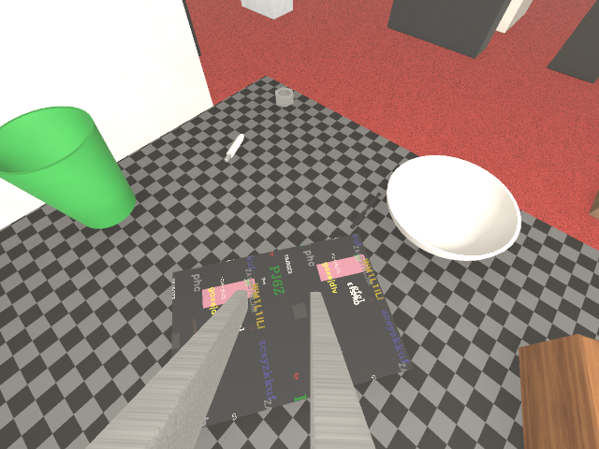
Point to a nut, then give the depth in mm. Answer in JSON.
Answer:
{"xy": [284, 100], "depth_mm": 398}

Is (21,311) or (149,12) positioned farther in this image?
(149,12)

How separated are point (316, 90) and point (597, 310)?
1666 mm

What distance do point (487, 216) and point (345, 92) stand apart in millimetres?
1565

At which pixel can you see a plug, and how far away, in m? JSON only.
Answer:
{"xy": [234, 147], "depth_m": 0.350}

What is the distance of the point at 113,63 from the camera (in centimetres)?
47.0

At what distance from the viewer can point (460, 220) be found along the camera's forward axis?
0.29 metres

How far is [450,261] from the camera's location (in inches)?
10.78

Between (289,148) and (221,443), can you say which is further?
(289,148)

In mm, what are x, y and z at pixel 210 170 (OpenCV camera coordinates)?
(-110, -66, 339)

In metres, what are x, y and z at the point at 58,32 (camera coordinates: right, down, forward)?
(-0.350, -0.279, 0.399)

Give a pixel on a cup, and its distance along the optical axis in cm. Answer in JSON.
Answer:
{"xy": [72, 178], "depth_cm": 22.8}

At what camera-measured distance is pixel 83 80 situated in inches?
17.85

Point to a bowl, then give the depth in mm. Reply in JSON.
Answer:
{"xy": [452, 208], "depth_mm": 304}

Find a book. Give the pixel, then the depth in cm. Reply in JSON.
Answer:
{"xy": [284, 321], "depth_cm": 23.2}

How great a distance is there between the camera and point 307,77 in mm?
1726

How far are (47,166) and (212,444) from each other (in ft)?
0.79

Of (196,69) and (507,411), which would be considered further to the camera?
(196,69)

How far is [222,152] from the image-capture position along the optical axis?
1.170 ft

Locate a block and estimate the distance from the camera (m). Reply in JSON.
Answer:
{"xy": [561, 393], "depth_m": 0.180}

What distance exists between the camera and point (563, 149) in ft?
4.53

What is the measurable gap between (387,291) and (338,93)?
5.326ft

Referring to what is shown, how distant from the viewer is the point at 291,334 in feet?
0.74
